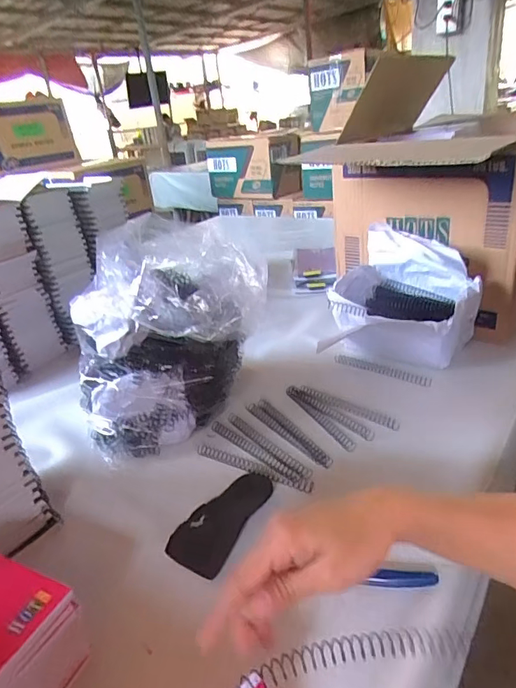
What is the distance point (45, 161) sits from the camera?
1747 millimetres

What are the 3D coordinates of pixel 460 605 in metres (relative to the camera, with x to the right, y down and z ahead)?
(0.159, 0.205, 0.363)

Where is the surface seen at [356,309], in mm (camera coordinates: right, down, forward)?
(135, -48, 635)

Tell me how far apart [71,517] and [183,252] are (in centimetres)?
32.2

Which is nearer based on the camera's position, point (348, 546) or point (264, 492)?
point (348, 546)

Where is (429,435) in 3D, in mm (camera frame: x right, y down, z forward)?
(200, 107, 540)

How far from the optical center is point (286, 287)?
998 mm

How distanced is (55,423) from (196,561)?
333 mm

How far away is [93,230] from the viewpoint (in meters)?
0.84

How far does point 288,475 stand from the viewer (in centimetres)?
50.2

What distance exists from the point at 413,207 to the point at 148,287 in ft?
1.64

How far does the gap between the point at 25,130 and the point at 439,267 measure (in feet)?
5.71

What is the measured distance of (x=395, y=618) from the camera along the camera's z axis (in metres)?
0.36

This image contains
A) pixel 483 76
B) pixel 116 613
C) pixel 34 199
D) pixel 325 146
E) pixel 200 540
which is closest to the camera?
pixel 116 613

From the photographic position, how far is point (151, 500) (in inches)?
19.46

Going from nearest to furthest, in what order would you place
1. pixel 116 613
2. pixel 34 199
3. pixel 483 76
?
pixel 116 613 → pixel 34 199 → pixel 483 76

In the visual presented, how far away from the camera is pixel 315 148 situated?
77.89 inches

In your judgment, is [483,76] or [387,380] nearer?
[387,380]

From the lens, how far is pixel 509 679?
39.70 inches

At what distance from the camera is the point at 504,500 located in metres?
0.33

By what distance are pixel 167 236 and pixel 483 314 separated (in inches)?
18.21

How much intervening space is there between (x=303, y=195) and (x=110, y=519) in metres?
1.90

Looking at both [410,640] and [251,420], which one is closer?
[410,640]
